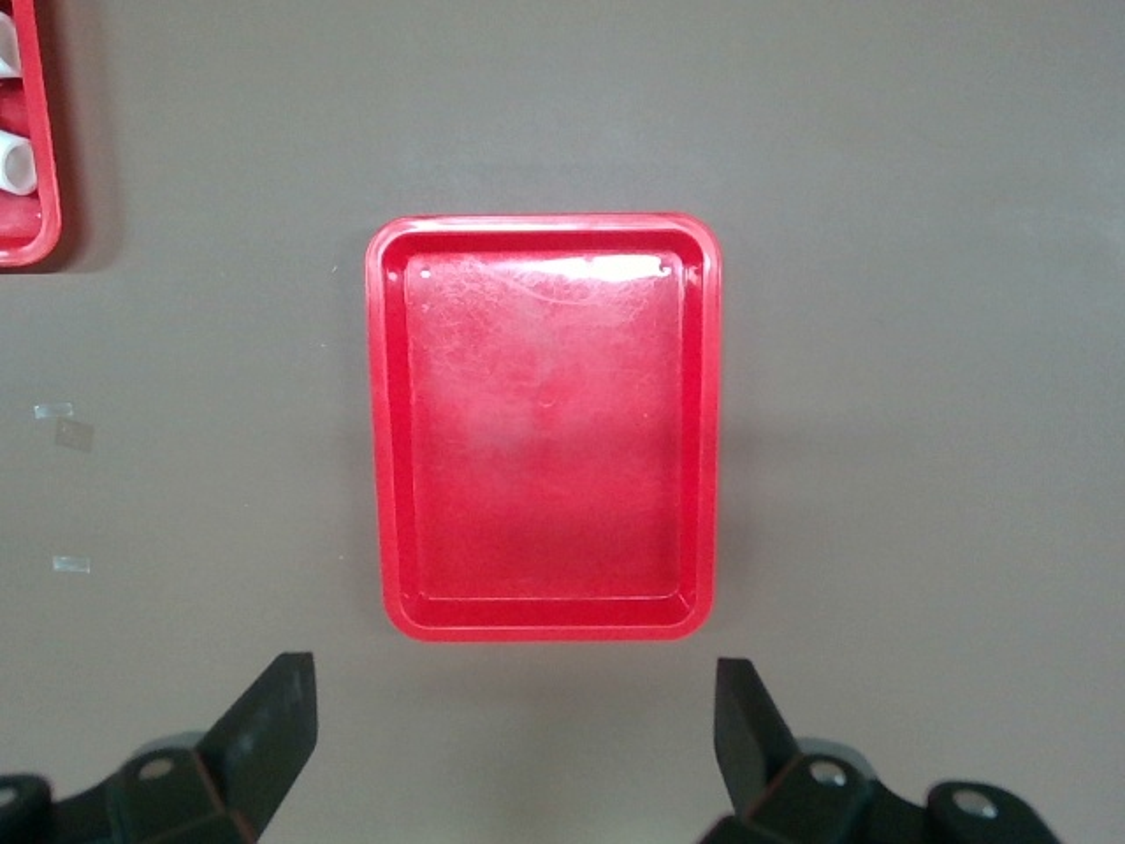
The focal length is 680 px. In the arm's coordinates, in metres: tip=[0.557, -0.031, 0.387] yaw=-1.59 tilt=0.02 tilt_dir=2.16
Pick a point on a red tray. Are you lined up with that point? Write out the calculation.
Red tray: pixel (540, 422)
Spot straight below the gripper: (556, 438)
Offset right in the image ≈ -0.012 m
Offset up in the image ≈ 0.013 m
Image right, in the arm's axes = (cos(yaw), sin(yaw)) = (cos(-1.59), sin(-1.59)) = (-0.019, -1.000)
Image up, in the arm's axes = (-sin(yaw), cos(yaw)) = (1.000, -0.019)
Move = offset right · image right + offset up · image up = -0.012 · (-0.019, -1.000) + 0.013 · (1.000, -0.019) = (0.013, 0.012) m
Target = tip + move = (0.557, -0.031) + (0.013, 0.012) = (0.570, -0.019) m
Length of the move = √(0.013² + 0.012²) = 0.018 m
Lined up (within 0.02 m)? 0.018 < 0.02, so yes
